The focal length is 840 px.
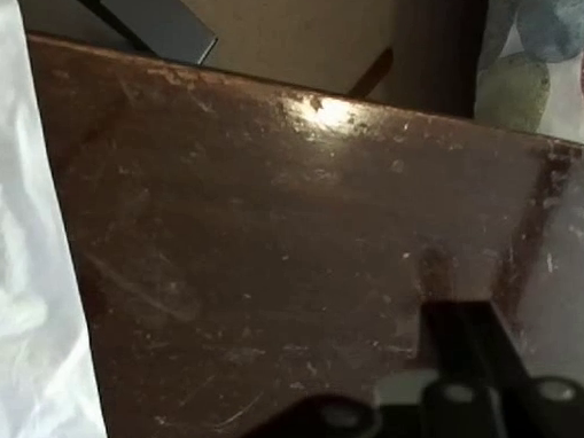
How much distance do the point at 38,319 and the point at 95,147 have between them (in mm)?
61

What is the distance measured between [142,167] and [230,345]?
0.072 metres

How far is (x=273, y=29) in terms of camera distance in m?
1.197

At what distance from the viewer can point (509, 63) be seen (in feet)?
3.646

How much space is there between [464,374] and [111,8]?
883mm

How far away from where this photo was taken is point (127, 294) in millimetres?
294

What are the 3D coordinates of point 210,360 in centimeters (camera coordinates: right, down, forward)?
(-3.0, 5.2, 30.6)

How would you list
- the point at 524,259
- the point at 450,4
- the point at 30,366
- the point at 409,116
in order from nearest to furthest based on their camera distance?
the point at 30,366 → the point at 409,116 → the point at 524,259 → the point at 450,4

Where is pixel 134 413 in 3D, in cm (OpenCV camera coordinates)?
(-5.5, 6.8, 29.3)

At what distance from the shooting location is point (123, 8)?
95.2cm

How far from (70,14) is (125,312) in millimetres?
842

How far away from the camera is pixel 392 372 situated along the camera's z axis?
13.42 inches

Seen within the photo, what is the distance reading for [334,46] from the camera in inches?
48.85

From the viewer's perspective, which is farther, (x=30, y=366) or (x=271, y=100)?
(x=271, y=100)

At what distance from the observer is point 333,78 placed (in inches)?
48.55

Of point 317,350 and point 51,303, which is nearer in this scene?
point 51,303

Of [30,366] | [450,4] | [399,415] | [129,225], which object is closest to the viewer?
[399,415]

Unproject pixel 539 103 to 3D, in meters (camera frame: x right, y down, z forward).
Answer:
(0.314, -0.146, 1.066)

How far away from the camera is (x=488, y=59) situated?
3.738 feet

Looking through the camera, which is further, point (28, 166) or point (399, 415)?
point (28, 166)

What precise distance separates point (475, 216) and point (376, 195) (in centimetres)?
5.1

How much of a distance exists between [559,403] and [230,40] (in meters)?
1.083

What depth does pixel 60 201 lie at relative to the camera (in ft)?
0.936
